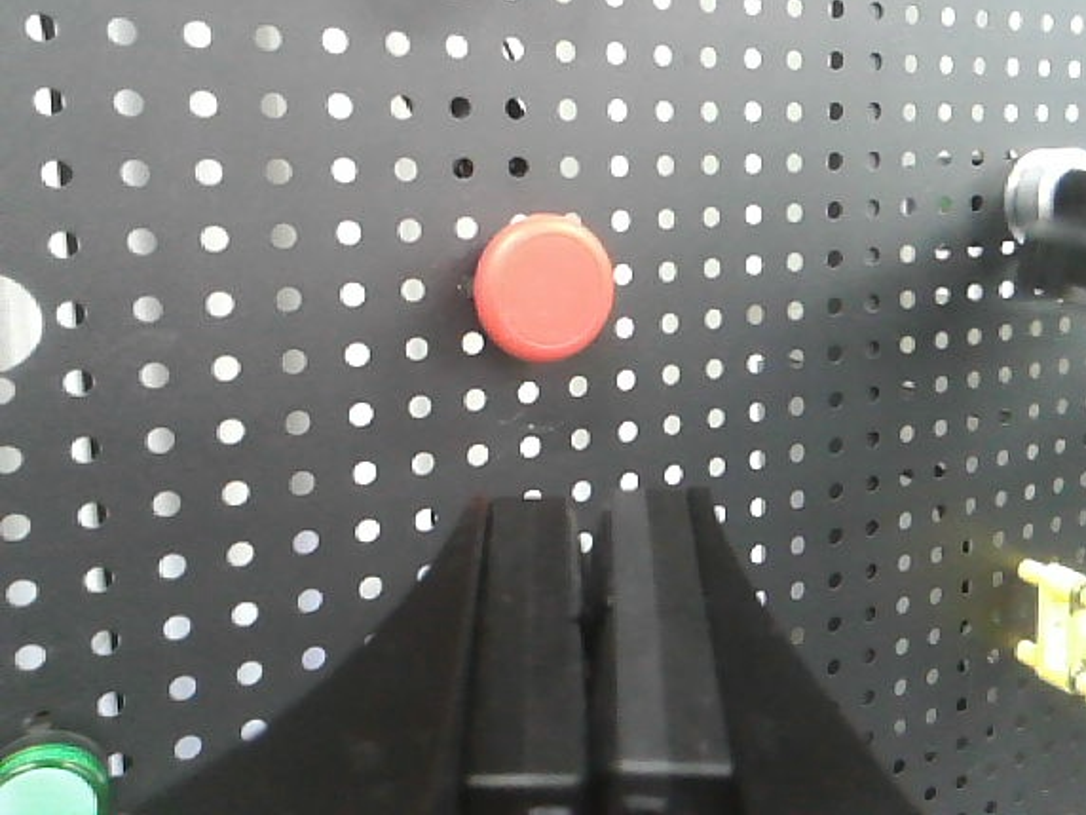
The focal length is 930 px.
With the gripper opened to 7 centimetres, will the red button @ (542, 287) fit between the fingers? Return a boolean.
true
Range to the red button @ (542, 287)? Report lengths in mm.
Roughly 249 millimetres from the viewpoint.
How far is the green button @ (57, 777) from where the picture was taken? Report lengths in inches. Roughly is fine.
I'd estimate 8 inches.
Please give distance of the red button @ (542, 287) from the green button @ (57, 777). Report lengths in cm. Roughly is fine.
Roughly 16 centimetres in a straight line.
